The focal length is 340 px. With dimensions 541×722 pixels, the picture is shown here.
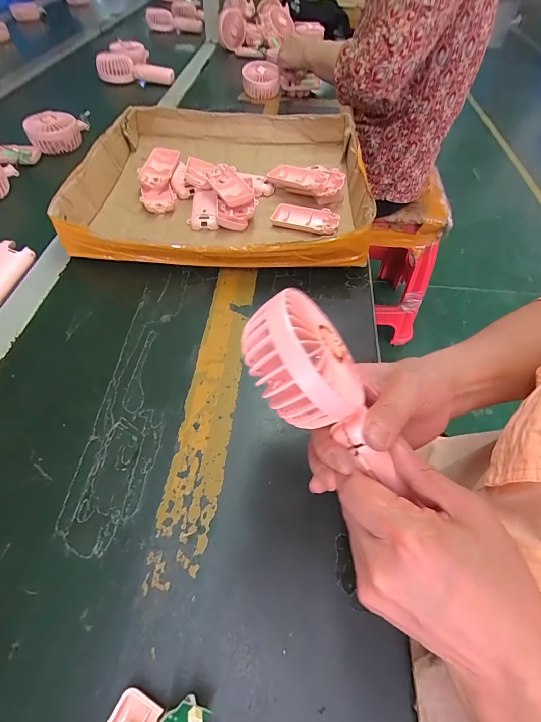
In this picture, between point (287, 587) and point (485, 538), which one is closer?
point (485, 538)

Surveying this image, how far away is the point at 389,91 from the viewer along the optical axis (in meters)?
0.577

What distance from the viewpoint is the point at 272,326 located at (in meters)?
0.192

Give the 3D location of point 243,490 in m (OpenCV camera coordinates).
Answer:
(-0.023, 0.111, 0.291)

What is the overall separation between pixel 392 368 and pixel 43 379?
0.333 metres

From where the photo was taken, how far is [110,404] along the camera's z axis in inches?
13.08

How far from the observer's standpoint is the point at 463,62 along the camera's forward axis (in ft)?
2.021

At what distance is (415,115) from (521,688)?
862 millimetres

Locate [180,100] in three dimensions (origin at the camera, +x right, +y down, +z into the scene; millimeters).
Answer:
(-194, -558, 733)

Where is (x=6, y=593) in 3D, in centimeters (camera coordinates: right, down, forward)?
(-18.8, 16.6, 24.3)

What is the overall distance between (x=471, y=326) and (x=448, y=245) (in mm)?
451

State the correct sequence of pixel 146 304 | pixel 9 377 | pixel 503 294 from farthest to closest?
pixel 503 294, pixel 146 304, pixel 9 377

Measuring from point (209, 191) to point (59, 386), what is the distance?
0.343 m

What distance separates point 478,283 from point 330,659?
5.146 feet

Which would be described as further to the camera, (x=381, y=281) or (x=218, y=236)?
(x=381, y=281)

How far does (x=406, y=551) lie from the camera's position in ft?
0.549

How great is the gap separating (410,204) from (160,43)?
87.9 cm

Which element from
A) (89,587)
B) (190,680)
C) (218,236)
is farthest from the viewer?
(218,236)

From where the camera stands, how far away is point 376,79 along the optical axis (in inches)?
22.05

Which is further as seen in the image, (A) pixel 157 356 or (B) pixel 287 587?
(A) pixel 157 356

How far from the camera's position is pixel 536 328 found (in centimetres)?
30.7

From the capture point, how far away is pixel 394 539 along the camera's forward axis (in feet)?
0.563

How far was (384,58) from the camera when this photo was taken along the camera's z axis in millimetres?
537
